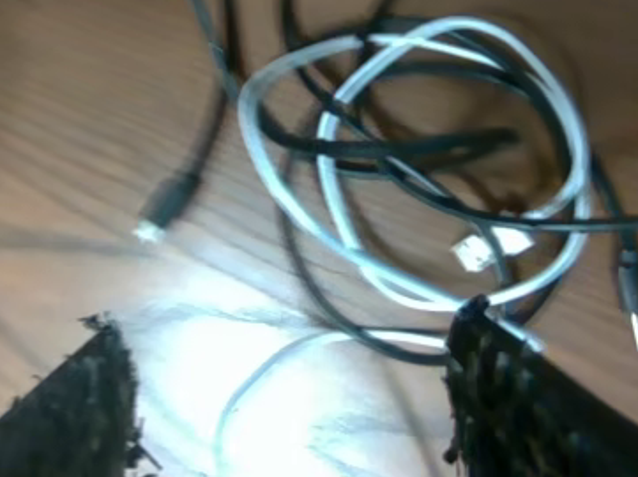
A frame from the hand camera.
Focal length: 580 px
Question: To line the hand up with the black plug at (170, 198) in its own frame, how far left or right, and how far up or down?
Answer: left: 4.6 centimetres, then down: 4.8 centimetres

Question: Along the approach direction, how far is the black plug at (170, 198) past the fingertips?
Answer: ~14.6 centimetres

